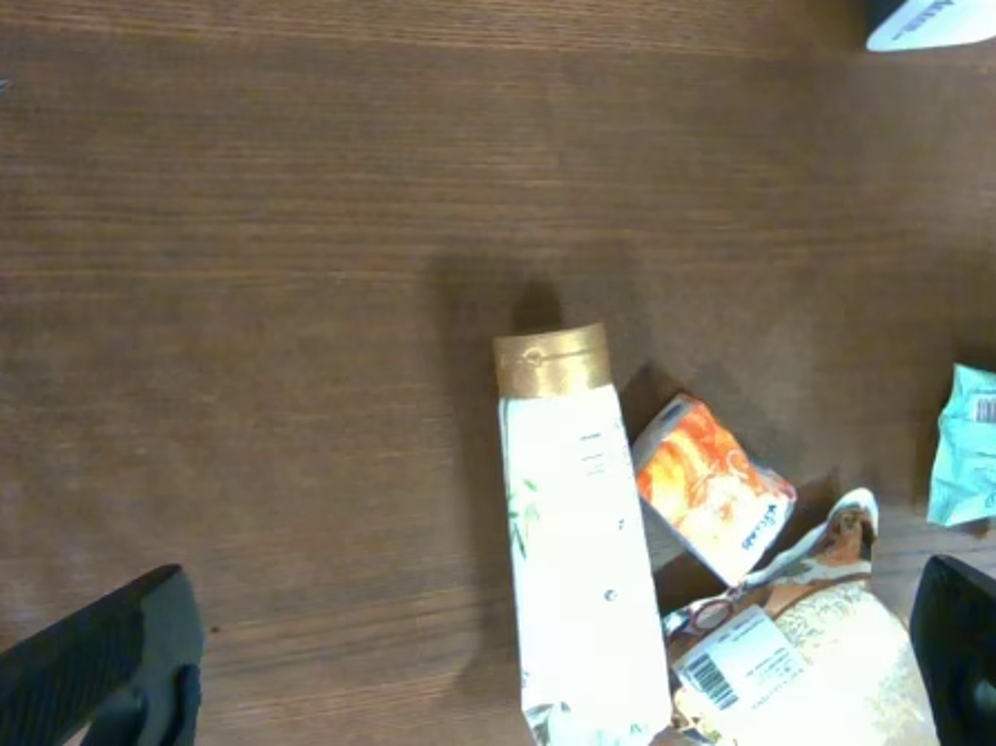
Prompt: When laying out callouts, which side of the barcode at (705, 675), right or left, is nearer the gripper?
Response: left

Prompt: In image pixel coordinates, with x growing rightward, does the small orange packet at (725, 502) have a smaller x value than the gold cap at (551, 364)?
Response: no

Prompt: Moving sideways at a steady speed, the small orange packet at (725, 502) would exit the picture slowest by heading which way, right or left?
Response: left

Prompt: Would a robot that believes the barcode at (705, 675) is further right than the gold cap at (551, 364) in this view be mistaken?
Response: no

